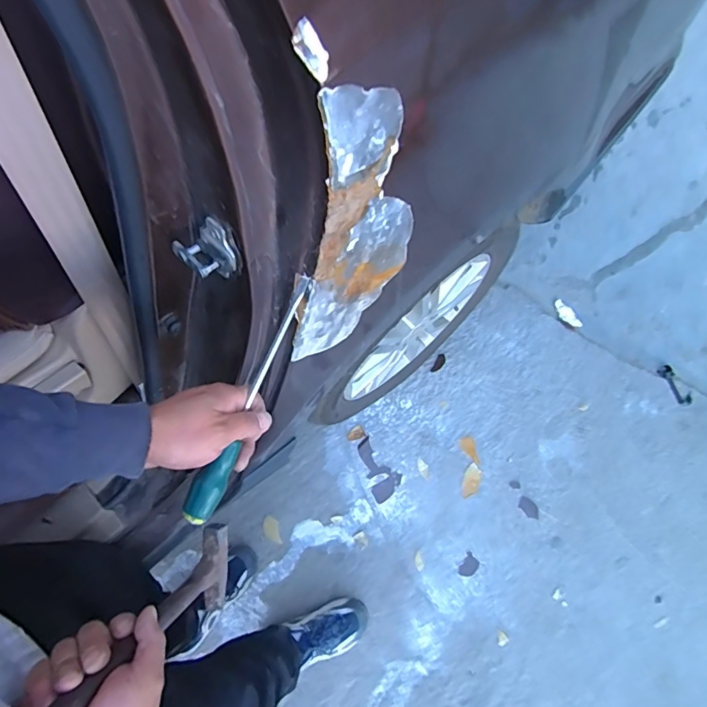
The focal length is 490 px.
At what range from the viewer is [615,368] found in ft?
4.644

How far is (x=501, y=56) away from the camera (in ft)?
2.213

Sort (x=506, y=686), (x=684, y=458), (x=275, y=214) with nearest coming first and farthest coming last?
(x=275, y=214) → (x=506, y=686) → (x=684, y=458)

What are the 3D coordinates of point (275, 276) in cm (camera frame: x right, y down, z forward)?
(-7.7, -7.7, 47.9)

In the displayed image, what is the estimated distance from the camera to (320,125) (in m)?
0.342

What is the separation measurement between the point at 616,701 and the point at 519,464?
21.97 inches

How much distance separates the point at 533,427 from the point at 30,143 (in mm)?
1273

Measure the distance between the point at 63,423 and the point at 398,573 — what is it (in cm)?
105.7

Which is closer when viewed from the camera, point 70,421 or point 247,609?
point 70,421

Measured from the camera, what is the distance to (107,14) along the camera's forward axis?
287 mm

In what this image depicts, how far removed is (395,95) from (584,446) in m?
1.224

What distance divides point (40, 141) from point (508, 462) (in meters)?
1.228

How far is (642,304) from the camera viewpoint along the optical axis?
4.848 ft

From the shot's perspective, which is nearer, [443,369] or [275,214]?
[275,214]

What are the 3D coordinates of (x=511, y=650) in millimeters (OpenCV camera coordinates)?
(380, 713, 1182)

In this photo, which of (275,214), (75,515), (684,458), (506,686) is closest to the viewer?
(275,214)

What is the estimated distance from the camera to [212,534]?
555 mm

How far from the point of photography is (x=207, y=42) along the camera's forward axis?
0.987 feet

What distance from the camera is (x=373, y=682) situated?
1.150 m

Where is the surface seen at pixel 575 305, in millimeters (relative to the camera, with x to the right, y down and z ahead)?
(670, -146, 1478)

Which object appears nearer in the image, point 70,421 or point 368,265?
point 70,421

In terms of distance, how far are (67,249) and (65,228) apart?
0.025 metres

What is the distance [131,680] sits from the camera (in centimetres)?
35.4
